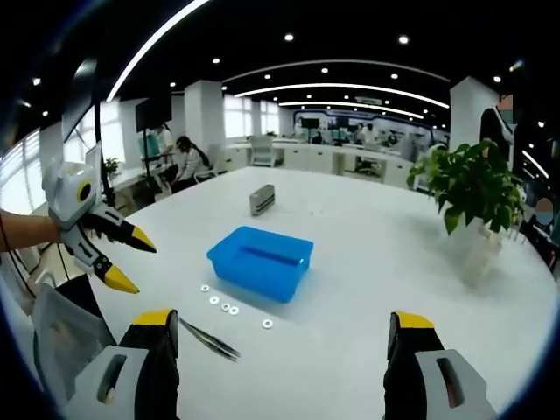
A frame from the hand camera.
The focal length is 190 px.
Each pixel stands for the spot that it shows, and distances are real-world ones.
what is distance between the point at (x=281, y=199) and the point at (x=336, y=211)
0.21 m
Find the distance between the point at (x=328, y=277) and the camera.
0.33 m
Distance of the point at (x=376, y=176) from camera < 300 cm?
no
